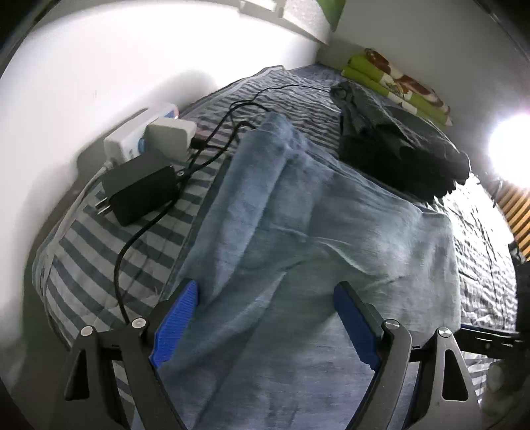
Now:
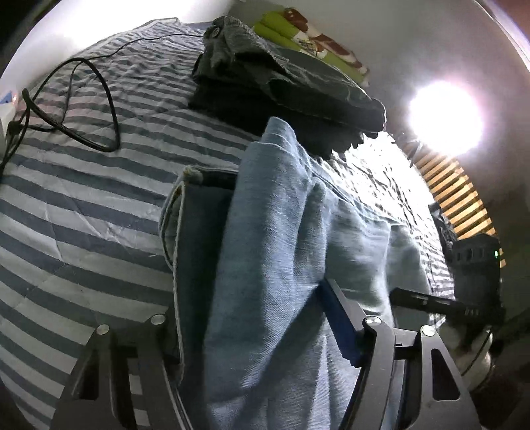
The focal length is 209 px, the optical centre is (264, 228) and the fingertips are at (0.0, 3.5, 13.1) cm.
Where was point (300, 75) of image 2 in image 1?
[414, 140]
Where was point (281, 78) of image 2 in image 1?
[405, 144]
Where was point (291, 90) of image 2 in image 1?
[411, 152]
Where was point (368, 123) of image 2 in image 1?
[459, 174]
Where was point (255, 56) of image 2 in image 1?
[387, 126]
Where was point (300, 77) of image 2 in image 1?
[414, 141]
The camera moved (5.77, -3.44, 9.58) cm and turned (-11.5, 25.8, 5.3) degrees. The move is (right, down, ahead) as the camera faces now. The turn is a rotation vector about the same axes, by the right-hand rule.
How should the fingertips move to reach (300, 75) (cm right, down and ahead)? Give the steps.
Same point in image 1: (414, 140)
Lens distortion: too large to triangulate
Estimated depth ≈ 19.4 cm
Right of the camera ≈ 4.3 cm
Down from the camera ≈ -18.0 cm
From the fingertips = (right, down, depth) - fingertips = (4.3, -18.0, 19.4) - (0.0, 3.5, 13.1) = (4.3, -21.5, 6.3) cm
If I closed now, would that point be between the fingertips? no
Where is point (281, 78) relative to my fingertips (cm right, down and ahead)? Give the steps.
Same point in image 1: (405, 144)
Lens distortion: too large to triangulate
Estimated depth ≈ 17.4 cm
Right of the camera ≈ 1.7 cm
Down from the camera ≈ -15.6 cm
From the fingertips = (right, down, depth) - fingertips = (1.7, -15.6, 17.4) - (0.0, 3.5, 13.1) = (1.7, -19.1, 4.3) cm
If I closed now, would that point be between the fingertips? no
